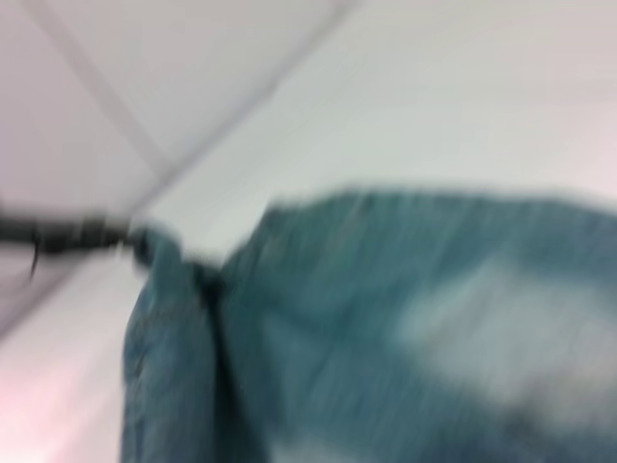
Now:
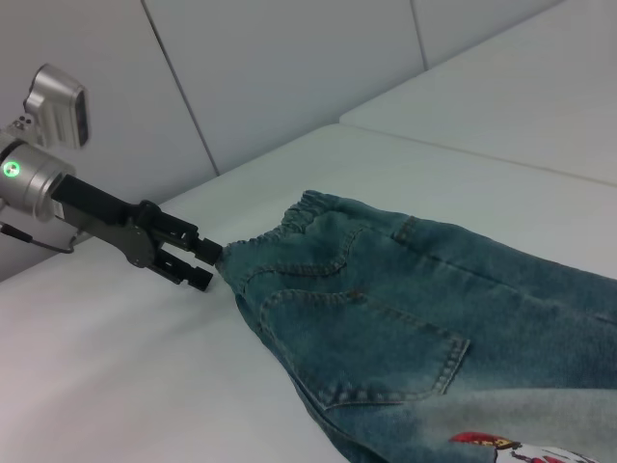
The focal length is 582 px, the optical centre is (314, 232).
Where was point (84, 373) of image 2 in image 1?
[87, 418]
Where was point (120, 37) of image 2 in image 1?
[37, 100]
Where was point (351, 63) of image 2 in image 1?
[264, 63]
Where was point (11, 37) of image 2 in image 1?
out of view
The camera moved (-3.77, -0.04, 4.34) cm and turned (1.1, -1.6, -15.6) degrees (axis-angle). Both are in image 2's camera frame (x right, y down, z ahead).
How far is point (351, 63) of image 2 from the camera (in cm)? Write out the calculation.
In image 1: (264, 63)
Lens distortion: small
Without the rotation = (264, 63) rotated by (-1.1, 1.6, 15.6) degrees = (326, 70)
Disparity in x = 326 - 351 = -25 px
Pixels from centre = 326 - 314 = 12 px
Depth = (focal length * move right - pixels from centre * move ahead) / disparity = (582 * (-3.77) - 12 * 4.34) / (-25) = (-2194.14 - 52.08) / (-25) = -2246.22 / (-25) = 89.8 cm
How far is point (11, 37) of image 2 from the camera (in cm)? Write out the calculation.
In image 1: out of view, so can't triangulate
Depth by eye ~ 70.6 cm
